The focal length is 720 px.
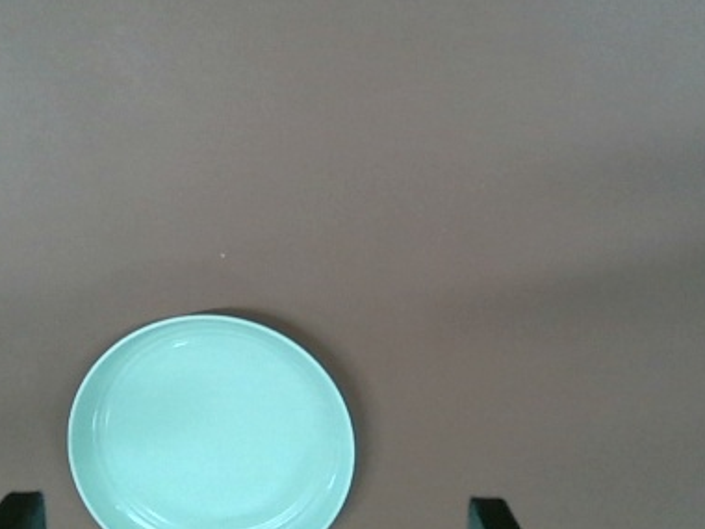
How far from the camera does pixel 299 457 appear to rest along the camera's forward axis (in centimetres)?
51.0

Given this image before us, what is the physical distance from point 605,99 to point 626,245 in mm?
97

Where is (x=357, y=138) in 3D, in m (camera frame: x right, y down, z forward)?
(0.002, -0.082, 0.465)

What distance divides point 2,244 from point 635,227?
0.426m

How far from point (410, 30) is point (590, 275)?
20.0 centimetres

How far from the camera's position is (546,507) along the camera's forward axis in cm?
52.8

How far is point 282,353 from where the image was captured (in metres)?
0.490

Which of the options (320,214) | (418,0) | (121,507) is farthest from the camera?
(121,507)

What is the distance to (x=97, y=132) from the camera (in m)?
0.462

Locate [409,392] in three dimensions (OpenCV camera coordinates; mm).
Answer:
(39, 89, 507)

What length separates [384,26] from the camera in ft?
1.473

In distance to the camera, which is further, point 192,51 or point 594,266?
point 594,266

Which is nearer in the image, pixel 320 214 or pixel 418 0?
pixel 418 0

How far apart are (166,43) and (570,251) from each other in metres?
0.296

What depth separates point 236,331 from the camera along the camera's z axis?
486mm

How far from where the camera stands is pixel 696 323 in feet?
1.629

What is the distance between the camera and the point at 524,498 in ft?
1.727

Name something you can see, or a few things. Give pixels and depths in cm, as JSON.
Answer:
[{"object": "green plate", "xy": [212, 446], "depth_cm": 51.0}]
